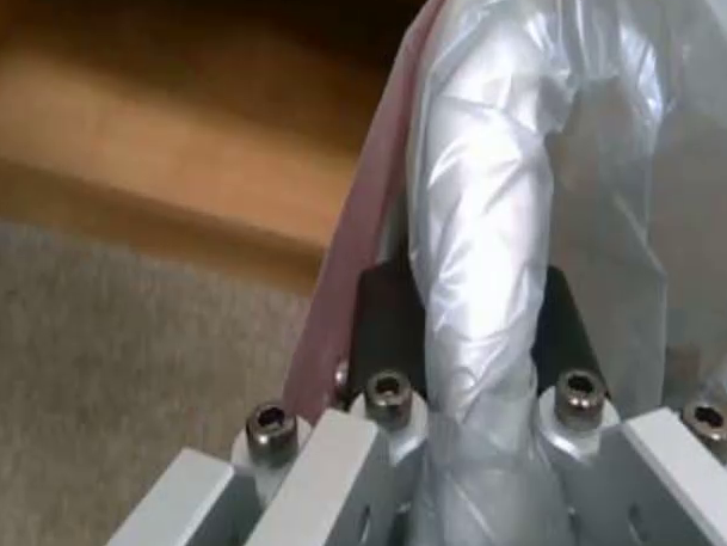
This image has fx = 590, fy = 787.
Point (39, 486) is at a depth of 16 in.
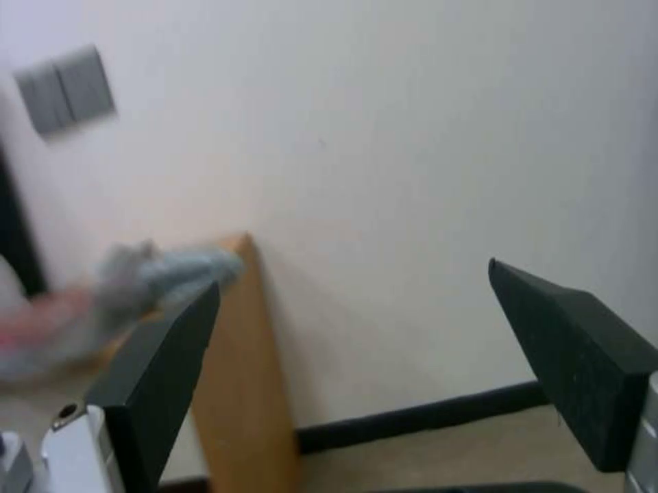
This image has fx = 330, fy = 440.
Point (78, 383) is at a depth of 16 in.
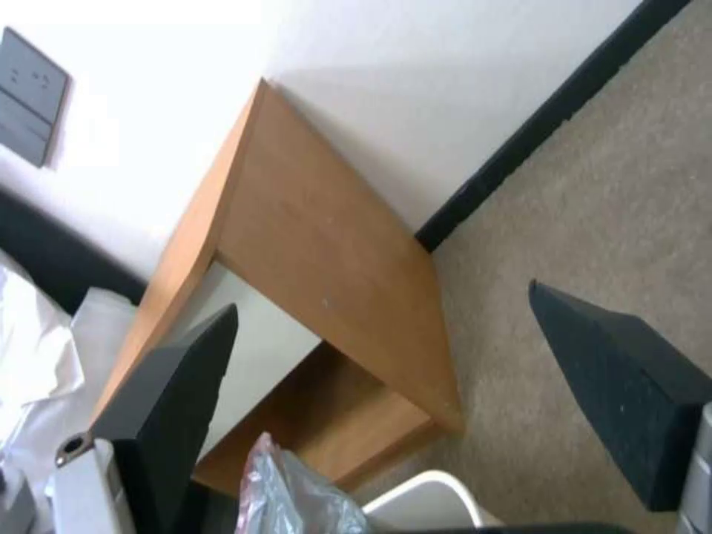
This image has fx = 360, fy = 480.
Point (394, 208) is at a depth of 29 in.
